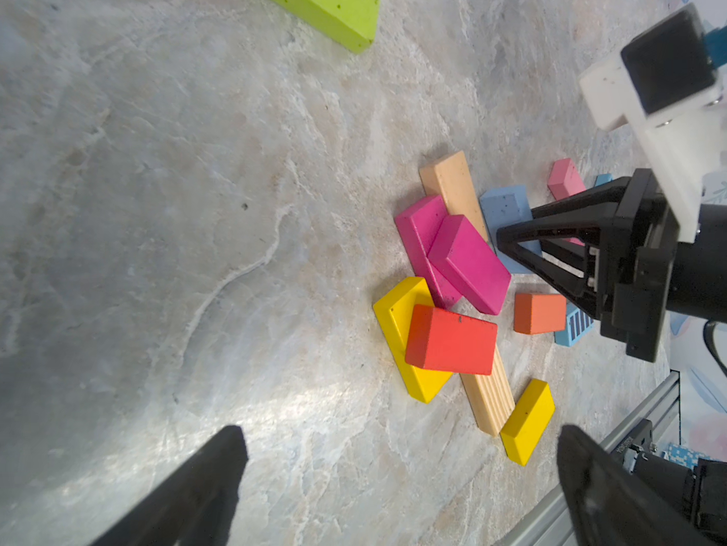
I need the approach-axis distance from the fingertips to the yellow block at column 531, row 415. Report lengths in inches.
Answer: 4.8 in ahead.
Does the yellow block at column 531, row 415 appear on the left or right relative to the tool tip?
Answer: Going by the photo, right.
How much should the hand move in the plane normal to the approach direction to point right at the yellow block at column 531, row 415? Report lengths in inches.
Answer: Go 4.0 in right and 5.7 in down.
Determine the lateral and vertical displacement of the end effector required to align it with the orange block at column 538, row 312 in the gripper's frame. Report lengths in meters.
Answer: Shift 0.108 m right and 0.083 m down.
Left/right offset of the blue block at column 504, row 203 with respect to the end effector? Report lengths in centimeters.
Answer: Close to 7.1 cm right.
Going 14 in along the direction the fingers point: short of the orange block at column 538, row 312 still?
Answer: No
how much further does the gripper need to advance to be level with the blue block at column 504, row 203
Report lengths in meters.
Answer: I'd say 0.164 m.
